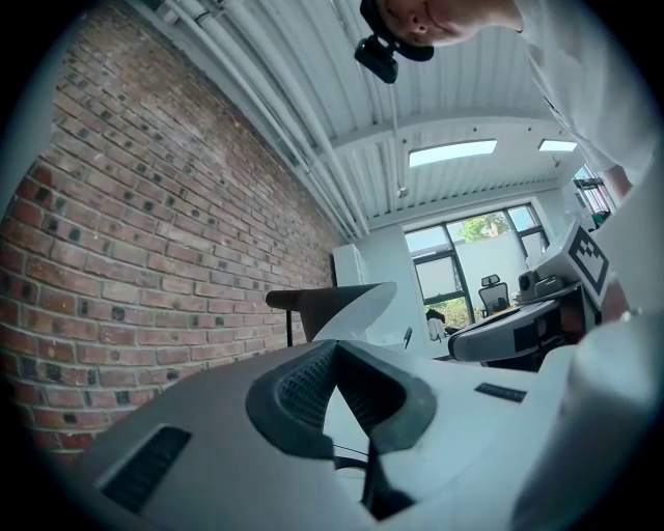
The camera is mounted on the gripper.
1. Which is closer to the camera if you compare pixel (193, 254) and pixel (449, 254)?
pixel (193, 254)
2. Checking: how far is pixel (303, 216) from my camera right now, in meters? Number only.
1.50
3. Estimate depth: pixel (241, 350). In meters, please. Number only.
0.57
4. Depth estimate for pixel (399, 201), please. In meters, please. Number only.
2.80
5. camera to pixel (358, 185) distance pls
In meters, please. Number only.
2.26
